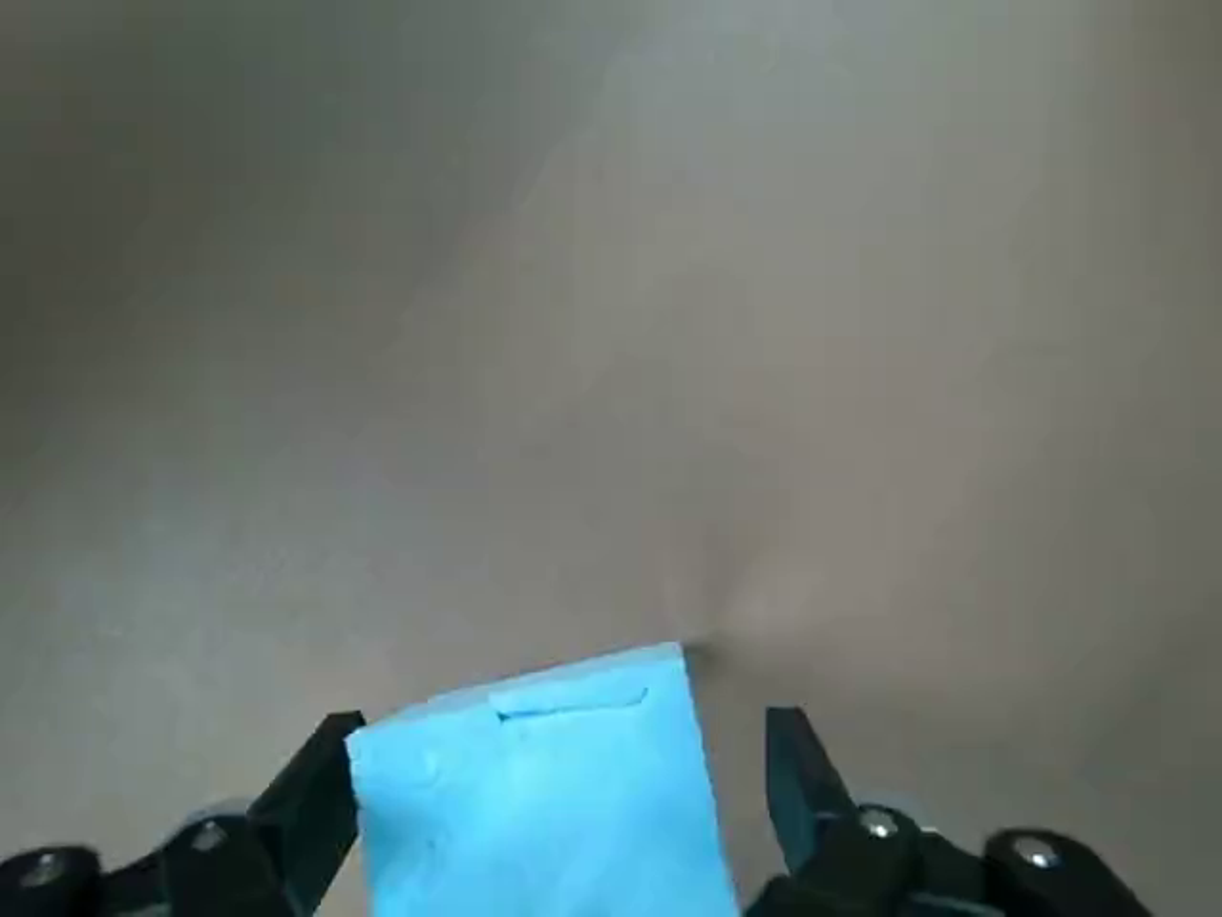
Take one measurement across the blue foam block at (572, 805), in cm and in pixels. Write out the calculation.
Real size: about 5.8 cm
Edge pixels: (364, 851), (707, 777)
Size in the image = sqrt((707 - 364)^2 + (851 - 777)^2) = 351 px
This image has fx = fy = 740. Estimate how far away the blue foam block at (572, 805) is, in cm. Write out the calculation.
Depth = focal length * real size / size in the image = 740 * 5.8 / 351 = 12.2 cm
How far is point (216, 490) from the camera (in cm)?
19.4
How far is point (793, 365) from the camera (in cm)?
19.0
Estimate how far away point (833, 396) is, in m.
0.19
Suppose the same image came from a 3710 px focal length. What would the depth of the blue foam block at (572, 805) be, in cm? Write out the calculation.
Depth = focal length * real size / size in the image = 3710 * 5.8 / 351 = 61.3 cm
